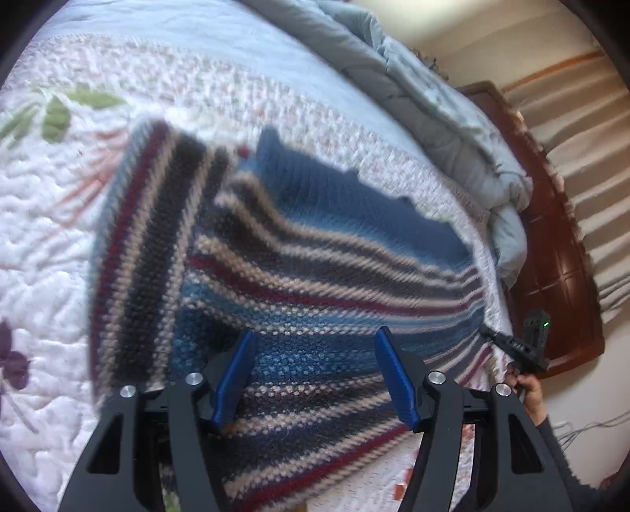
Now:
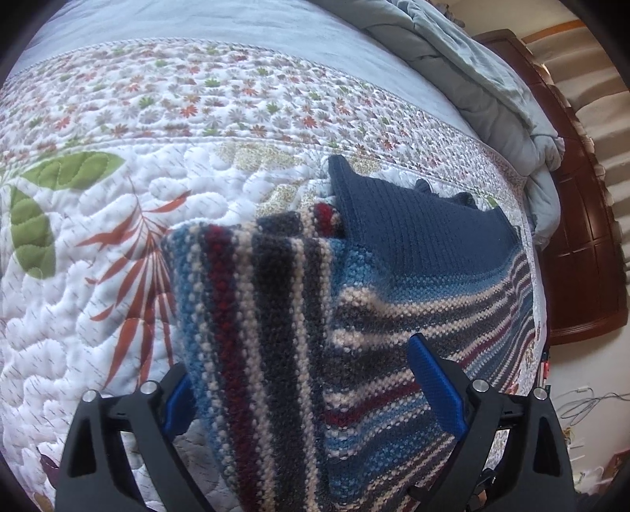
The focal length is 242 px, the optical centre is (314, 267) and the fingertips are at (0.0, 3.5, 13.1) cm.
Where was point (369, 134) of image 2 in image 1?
[312, 132]
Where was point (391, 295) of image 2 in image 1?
[281, 207]
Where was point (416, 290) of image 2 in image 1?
[316, 220]
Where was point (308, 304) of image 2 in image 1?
[208, 188]
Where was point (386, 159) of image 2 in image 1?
[323, 151]
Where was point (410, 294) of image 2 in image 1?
[308, 219]
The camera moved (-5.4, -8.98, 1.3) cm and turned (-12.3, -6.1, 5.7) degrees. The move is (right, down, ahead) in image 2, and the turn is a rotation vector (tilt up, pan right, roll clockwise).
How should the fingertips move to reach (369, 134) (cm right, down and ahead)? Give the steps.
In image 1: (312, 132)
Lens distortion: noticeable, but triangulation still works here
Without the rotation = (312, 132) rotated by (12.3, 6.1, -5.7) degrees = (321, 53)
Shift in y = 53 - 134 = -81 px
Pixels from centre = 53 - 267 = -214 px
Depth = (focal length * move down - pixels from centre * move ahead) / shift = (242 * (-8.98) - (-214) * 1.3) / (-81) = (-2173.16 - (-278.2)) / (-81) = -1894.96 / (-81) = 23.4 cm
Right of the camera ~ 6.1 cm
Down from the camera ~ -14.9 cm
Offset = (right, down, depth) - fingertips = (6.1, -14.9, 23.4) - (0.0, 3.5, 13.1) = (6.1, -18.4, 10.3) cm
Would closing now pinch that exact spot? no
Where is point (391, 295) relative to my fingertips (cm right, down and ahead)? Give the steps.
In image 1: (281, 207)
Lens distortion: small
Without the rotation = (281, 207) rotated by (12.3, 6.1, -5.7) degrees = (297, 151)
Shift in y = 151 - 295 = -144 px
Pixels from centre = 151 - 267 = -116 px
Depth = (focal length * move down - pixels from centre * move ahead) / shift = (242 * (-8.98) - (-116) * 1.3) / (-144) = (-2173.16 - (-150.8)) / (-144) = -2022.36 / (-144) = 14.0 cm
Right of the camera ~ 4.6 cm
Down from the camera ~ 1.7 cm
Offset = (right, down, depth) - fingertips = (4.6, 1.7, 14.0) - (0.0, 3.5, 13.1) = (4.6, -1.8, 0.9) cm
Would closing now pinch that exact spot? maybe
